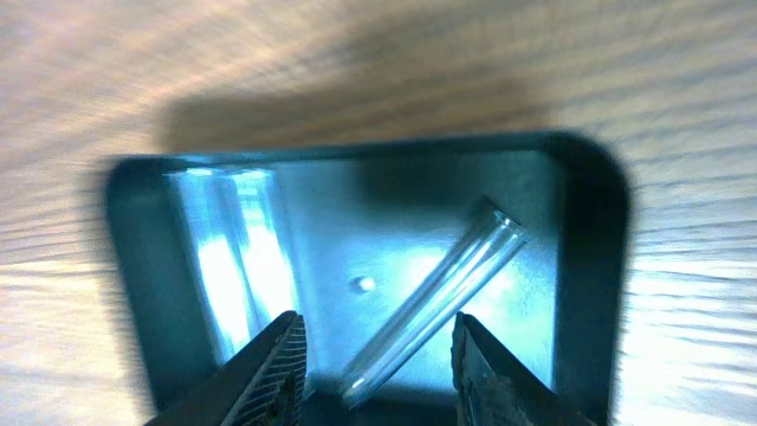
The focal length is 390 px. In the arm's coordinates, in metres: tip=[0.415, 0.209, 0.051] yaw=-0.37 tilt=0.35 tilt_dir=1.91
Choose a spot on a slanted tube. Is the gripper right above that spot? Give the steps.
Slanted tube: pixel (440, 294)
Where the gripper would land: (417, 252)
Offset right in the picture ≈ 0.010 m
Offset up in the picture ≈ -0.018 m
Picture right, in the arm's axes = (cos(yaw), sin(yaw)) = (cos(-0.37), sin(-0.37)) = (0.932, -0.362)
Picture up, in the arm's axes = (-sin(yaw), cos(yaw)) = (0.362, 0.932)
Move = offset right × picture right + offset up × picture up = 0.010 × (0.932, -0.362) + (-0.018) × (0.362, 0.932) = (0.003, -0.020) m
Goal = tip + move = (0.415, 0.209) + (0.003, -0.020) = (0.418, 0.189) m
Length of the move = √(0.003² + (-0.020)²) = 0.02022 m
Lined up (within 0.02 m)? 0.02022 ≥ 0.02, so no
